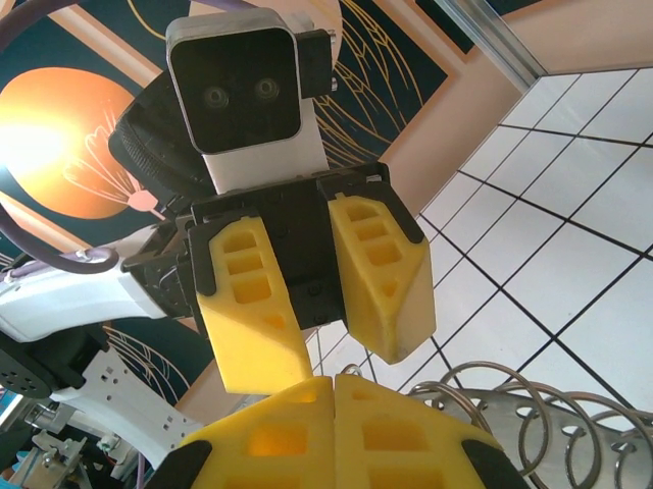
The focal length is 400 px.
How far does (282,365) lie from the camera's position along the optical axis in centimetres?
10.7

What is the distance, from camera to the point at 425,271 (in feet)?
0.410

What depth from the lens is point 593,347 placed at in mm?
323

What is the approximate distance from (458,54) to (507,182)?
11.20 inches

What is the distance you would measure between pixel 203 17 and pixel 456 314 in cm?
43.3

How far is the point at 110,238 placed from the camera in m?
0.763

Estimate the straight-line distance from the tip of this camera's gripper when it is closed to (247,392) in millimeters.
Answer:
39

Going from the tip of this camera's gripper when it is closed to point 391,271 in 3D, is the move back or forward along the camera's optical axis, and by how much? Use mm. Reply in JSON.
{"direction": "forward", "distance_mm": 28}

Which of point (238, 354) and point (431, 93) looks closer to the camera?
point (238, 354)

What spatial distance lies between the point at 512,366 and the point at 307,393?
356 millimetres

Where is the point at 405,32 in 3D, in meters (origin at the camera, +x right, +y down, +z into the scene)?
(0.136, -0.370, 0.683)

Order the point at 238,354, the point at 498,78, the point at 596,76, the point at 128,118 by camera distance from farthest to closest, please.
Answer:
the point at 498,78, the point at 596,76, the point at 128,118, the point at 238,354

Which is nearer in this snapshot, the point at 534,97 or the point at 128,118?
the point at 128,118

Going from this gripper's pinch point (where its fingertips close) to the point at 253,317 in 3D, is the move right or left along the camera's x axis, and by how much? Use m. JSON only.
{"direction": "left", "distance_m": 0.022}

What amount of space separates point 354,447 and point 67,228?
2.773 ft

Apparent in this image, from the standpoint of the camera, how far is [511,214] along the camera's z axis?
0.513m

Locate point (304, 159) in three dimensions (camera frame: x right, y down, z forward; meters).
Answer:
(-0.009, -0.038, 0.172)

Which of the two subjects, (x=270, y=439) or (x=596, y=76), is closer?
(x=270, y=439)

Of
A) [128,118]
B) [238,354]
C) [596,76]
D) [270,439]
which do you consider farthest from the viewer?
[596,76]

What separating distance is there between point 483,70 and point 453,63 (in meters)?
0.056

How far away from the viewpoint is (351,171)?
0.559ft

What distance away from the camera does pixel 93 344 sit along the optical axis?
1.458 ft

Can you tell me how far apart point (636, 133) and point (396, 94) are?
1.283ft

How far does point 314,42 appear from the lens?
0.468 ft

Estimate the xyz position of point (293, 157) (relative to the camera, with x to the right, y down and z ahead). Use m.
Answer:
(-0.014, -0.038, 0.170)

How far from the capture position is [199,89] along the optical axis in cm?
13.8

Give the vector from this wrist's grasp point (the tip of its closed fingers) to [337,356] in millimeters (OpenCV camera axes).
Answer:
(16, 144, 576)
